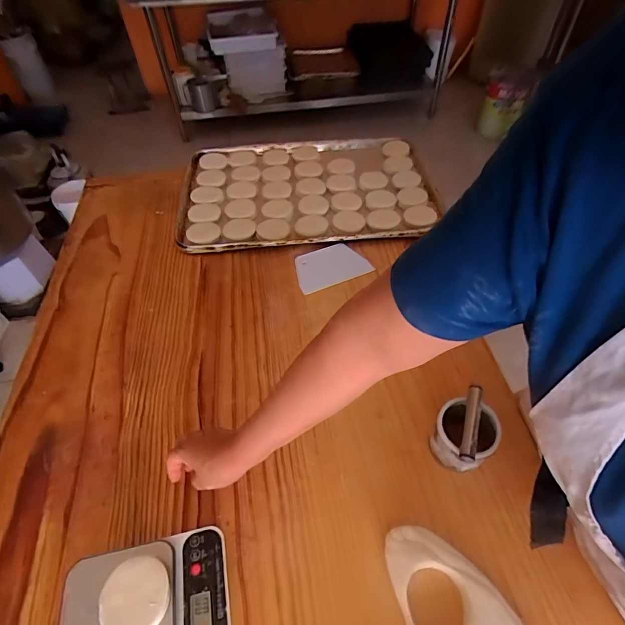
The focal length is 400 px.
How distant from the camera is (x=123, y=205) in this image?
97.5cm

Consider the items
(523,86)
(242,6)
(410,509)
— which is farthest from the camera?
(523,86)

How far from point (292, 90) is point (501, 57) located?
957 mm

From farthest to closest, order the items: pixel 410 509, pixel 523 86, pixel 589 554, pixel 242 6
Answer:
pixel 523 86, pixel 242 6, pixel 410 509, pixel 589 554

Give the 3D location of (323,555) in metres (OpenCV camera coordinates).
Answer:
(0.014, 0.320, 0.527)

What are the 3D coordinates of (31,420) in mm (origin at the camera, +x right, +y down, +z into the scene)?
(-447, 172, 636)

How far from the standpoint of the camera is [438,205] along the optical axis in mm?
935

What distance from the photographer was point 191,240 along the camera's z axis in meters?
0.889

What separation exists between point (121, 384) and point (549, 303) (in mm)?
675

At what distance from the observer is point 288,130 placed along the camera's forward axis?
6.710ft

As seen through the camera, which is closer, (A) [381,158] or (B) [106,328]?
(B) [106,328]

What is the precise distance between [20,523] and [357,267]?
2.296 feet

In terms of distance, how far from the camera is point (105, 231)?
0.925 m

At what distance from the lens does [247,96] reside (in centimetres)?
194.0

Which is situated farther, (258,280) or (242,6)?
(242,6)

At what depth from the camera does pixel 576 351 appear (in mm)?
257

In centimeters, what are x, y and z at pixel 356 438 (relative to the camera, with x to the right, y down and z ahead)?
(6.8, 19.4, 61.6)

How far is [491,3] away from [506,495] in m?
2.156

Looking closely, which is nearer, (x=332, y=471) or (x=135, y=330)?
(x=332, y=471)

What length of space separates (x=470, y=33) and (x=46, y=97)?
7.591ft

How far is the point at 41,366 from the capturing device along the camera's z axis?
2.310 ft

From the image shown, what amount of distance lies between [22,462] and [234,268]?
49.9 centimetres

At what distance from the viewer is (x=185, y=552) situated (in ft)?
1.662
